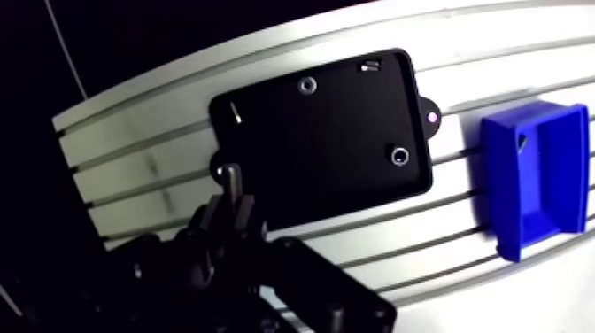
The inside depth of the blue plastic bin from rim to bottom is 68 mm.
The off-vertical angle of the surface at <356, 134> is 89 degrees.
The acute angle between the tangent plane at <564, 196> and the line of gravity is 6 degrees.
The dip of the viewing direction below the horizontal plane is 74 degrees.
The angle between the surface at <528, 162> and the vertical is 88 degrees.
